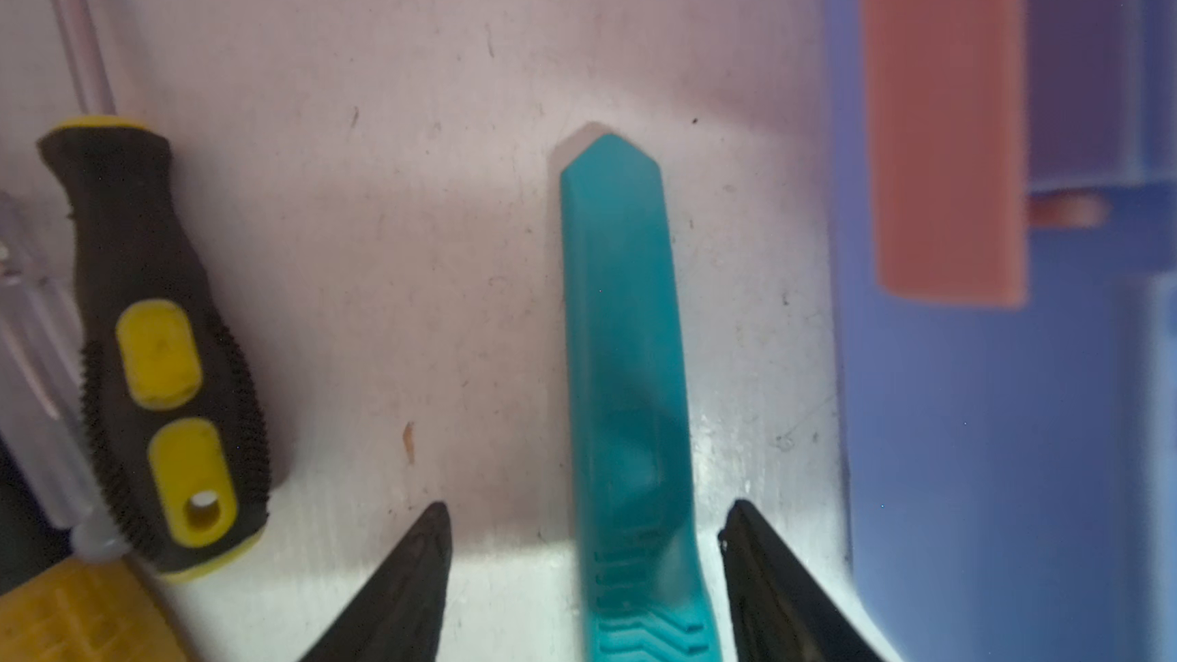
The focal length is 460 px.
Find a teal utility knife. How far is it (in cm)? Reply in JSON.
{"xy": [650, 624], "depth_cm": 10.2}
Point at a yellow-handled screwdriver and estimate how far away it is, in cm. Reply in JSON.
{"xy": [168, 397], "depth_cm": 8.3}
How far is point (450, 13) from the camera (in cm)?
10.3
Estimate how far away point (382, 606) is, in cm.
6.7
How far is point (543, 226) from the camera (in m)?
0.109
